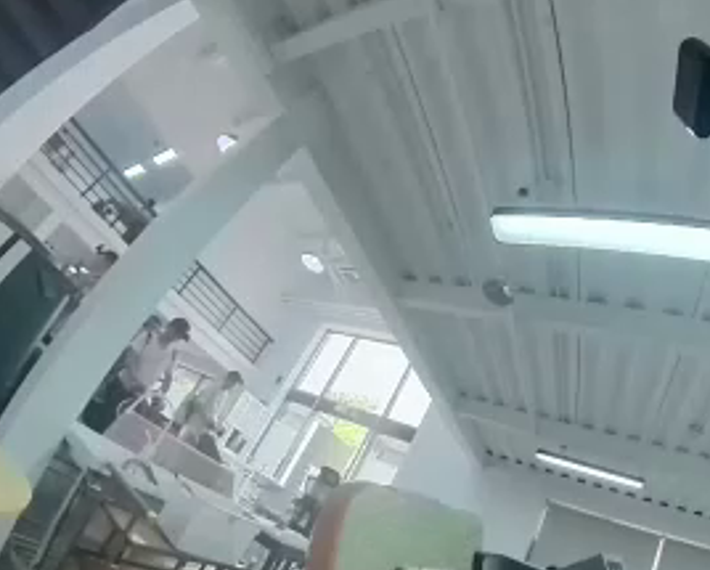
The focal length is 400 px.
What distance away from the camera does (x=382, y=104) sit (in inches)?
77.45

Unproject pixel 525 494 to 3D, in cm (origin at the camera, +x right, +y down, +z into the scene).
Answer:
(196.8, 237.0, 391.2)

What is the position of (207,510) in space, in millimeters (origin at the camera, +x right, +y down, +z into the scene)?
(-512, 732, 1169)

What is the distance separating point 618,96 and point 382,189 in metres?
1.358

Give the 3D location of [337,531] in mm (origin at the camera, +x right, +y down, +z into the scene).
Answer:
(-9, 103, 148)

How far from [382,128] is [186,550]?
206.0 cm

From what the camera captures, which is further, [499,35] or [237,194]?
[237,194]

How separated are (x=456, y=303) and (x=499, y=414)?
168.2 centimetres

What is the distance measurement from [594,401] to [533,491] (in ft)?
5.933

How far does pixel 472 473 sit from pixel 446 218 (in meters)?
3.139

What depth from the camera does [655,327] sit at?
185.3 cm

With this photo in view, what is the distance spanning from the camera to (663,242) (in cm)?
130.5

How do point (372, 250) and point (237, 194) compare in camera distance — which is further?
point (372, 250)

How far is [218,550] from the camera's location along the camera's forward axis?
117.0 centimetres

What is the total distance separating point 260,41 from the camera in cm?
179.1

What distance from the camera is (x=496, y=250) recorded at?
7.482 ft

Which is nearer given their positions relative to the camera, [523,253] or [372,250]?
[523,253]

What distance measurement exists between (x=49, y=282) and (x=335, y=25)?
62.45 inches

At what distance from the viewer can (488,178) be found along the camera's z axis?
1.953 meters

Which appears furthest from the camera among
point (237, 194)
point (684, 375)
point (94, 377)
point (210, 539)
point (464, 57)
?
point (684, 375)

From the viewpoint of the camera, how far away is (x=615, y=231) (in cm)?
141.1

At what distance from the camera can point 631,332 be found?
1908 millimetres

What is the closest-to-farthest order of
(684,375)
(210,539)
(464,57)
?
(210,539), (464,57), (684,375)
